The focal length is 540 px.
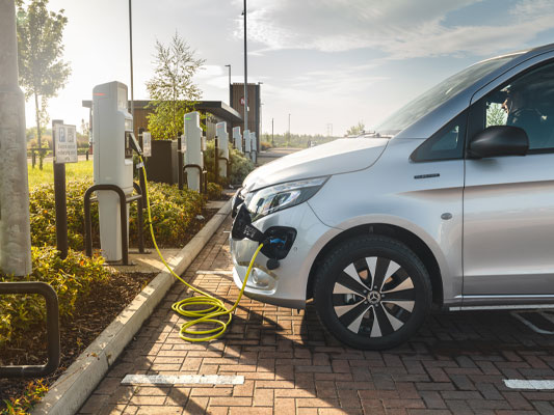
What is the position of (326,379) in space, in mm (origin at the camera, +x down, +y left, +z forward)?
(1108, -322, 3483)

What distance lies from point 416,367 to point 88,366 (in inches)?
83.5

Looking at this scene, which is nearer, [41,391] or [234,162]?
[41,391]

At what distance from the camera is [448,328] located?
4424 millimetres

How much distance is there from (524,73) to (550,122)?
16.0 inches

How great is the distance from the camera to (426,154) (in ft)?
12.4

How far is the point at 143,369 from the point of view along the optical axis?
366 centimetres

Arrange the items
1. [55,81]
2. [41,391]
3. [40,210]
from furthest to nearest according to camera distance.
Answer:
[55,81], [40,210], [41,391]

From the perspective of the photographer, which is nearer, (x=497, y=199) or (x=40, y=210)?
(x=497, y=199)

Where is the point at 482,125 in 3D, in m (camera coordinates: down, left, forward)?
(-0.59, -1.47, 3.83)

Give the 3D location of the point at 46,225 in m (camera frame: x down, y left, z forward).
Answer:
(0.22, 2.82, 6.68)

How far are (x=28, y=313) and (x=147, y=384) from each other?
3.24ft

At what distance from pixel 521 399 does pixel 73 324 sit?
10.3ft

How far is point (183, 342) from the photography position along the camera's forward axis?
414cm

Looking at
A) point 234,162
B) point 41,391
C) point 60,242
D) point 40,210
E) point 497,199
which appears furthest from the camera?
point 234,162

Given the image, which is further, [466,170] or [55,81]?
[55,81]

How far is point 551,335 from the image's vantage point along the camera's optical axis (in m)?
4.24

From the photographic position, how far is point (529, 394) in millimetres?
3250

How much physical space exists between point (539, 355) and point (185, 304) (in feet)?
9.76

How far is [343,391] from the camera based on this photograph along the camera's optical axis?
331 centimetres

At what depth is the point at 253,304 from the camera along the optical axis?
16.6ft

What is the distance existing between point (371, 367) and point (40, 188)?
6.32 metres

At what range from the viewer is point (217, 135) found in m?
17.0
